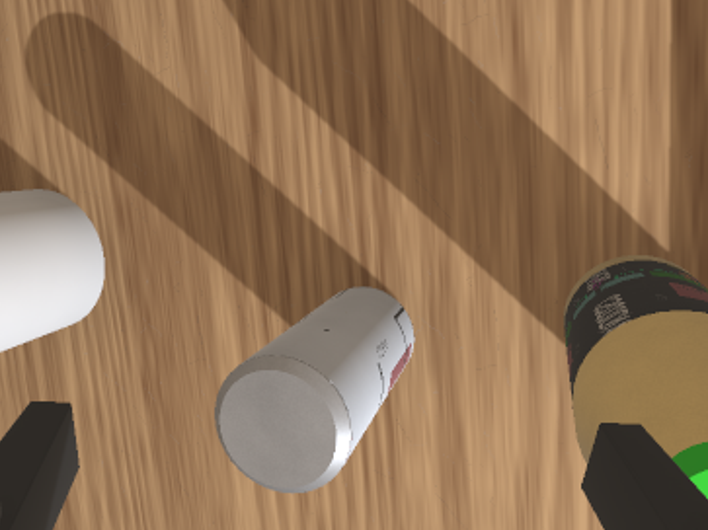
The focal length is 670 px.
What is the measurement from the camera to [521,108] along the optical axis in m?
0.327

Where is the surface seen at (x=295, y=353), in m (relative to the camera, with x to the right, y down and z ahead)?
(-0.022, 0.032, 0.240)

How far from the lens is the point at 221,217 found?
0.375m

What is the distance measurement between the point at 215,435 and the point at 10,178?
208 millimetres

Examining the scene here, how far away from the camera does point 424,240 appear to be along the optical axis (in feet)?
1.144

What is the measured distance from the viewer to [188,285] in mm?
388

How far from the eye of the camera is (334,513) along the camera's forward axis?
15.28 inches

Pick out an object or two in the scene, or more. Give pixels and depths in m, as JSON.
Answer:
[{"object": "can", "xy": [313, 390], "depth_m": 0.231}, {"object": "bottle", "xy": [693, 388], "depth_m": 0.182}]

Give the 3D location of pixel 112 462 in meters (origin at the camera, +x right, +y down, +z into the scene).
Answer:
(-0.160, 0.131, 0.425)

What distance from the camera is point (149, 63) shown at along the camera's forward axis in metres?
0.371

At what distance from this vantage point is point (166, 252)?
1.273ft

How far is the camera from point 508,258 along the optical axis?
13.38 inches
